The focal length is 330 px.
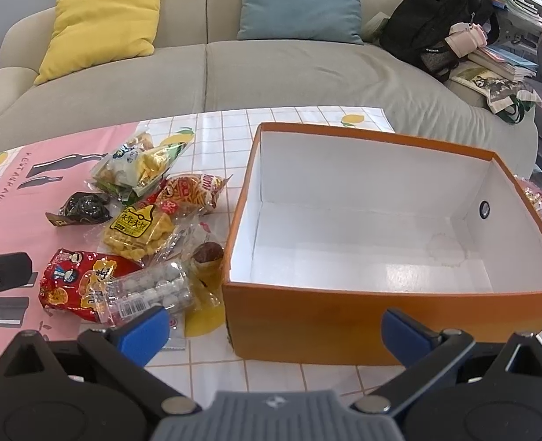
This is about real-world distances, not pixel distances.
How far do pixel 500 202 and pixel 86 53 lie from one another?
1.133m

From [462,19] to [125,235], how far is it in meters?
1.096

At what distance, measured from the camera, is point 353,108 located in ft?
2.124

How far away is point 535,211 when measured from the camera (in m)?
0.252

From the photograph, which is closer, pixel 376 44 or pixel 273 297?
pixel 273 297

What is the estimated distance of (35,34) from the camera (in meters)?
0.943

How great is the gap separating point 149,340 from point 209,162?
1.317 ft

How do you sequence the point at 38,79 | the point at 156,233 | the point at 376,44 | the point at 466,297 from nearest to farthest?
the point at 466,297 < the point at 156,233 < the point at 38,79 < the point at 376,44

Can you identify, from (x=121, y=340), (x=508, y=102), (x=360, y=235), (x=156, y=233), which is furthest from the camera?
(x=508, y=102)

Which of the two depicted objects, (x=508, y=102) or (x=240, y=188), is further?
(x=508, y=102)

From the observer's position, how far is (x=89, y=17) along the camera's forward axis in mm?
860

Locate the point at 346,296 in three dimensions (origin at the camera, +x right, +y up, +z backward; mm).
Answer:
(45, -45, -191)

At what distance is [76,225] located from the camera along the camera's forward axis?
1.272 feet

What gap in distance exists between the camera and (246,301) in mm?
204

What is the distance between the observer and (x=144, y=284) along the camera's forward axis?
0.968 ft

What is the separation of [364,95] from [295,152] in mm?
448

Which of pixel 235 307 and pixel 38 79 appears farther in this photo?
pixel 38 79

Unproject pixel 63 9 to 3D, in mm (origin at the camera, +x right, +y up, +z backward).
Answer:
(-782, 797, -863)

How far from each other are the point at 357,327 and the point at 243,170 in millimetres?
311

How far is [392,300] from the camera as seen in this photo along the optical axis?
19.2 centimetres

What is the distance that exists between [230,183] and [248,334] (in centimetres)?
25.4

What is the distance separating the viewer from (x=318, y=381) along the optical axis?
25.7 cm

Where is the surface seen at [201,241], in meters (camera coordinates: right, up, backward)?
(-0.068, -0.020, -0.322)
